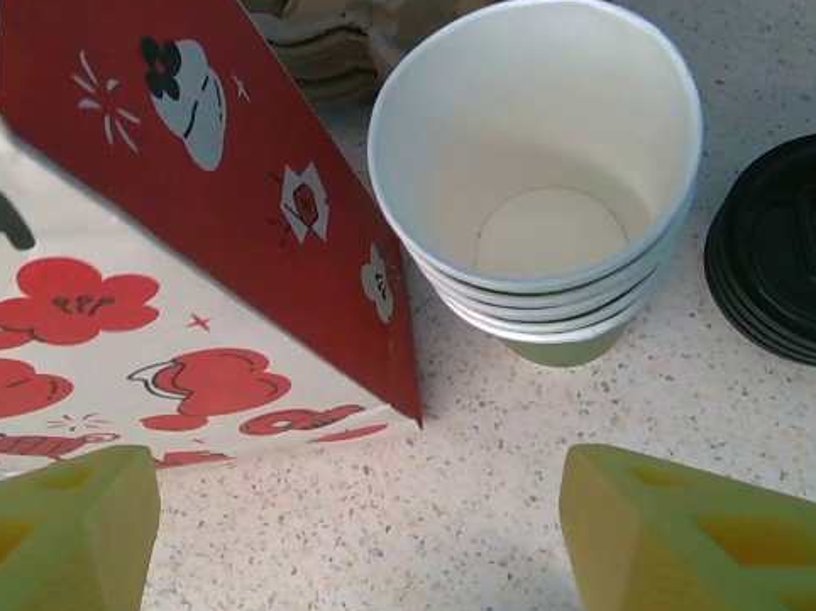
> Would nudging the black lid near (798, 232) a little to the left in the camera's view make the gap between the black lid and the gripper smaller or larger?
smaller
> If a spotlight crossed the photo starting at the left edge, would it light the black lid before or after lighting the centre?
after
